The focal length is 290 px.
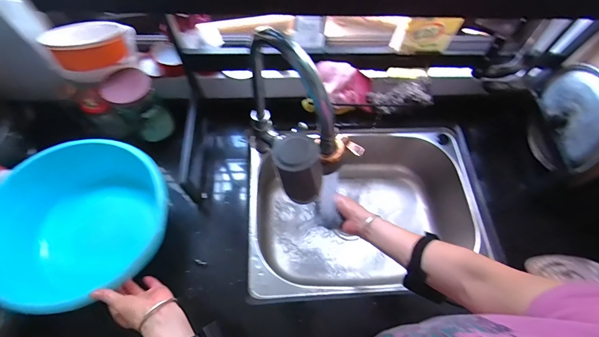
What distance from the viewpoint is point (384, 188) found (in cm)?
90.3

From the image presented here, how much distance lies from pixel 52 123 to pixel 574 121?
1136 mm

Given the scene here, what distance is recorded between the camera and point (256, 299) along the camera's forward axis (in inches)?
23.87

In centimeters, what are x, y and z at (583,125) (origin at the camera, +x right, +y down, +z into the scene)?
(58.7, -8.8, 60.8)

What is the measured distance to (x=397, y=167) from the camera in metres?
0.92

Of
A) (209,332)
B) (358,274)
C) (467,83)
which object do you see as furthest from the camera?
(358,274)

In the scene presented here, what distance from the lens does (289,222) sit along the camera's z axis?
866mm

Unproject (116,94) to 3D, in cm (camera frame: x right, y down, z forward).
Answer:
(-36.5, -14.9, 58.8)

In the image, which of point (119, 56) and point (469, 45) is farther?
point (469, 45)

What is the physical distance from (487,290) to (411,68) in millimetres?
440

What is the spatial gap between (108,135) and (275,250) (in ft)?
1.65

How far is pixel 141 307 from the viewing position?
1.403ft

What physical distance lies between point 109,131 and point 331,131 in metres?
0.57

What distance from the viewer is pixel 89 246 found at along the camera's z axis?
2.047ft

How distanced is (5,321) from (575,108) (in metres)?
1.16

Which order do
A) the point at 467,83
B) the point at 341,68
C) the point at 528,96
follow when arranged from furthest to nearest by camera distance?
1. the point at 467,83
2. the point at 528,96
3. the point at 341,68

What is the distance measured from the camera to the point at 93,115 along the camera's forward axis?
65.8 cm

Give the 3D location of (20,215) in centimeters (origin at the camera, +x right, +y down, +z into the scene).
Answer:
(-53.1, 8.9, 56.0)

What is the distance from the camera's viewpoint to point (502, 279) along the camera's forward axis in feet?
1.23

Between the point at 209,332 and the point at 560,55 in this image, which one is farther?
the point at 560,55

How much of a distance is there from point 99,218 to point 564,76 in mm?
1045

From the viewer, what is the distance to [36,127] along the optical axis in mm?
660

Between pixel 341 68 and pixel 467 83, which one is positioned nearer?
pixel 341 68
